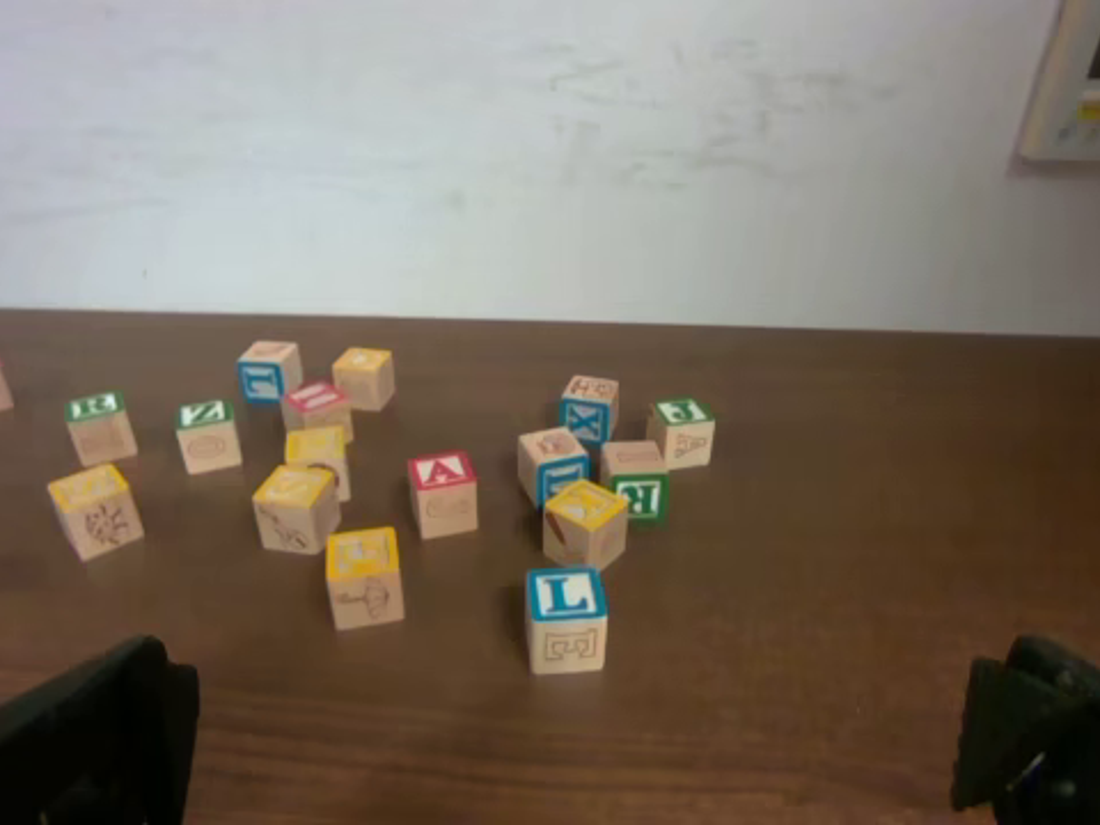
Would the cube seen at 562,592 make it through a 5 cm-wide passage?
Yes.
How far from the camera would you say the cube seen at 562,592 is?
30.2 cm.
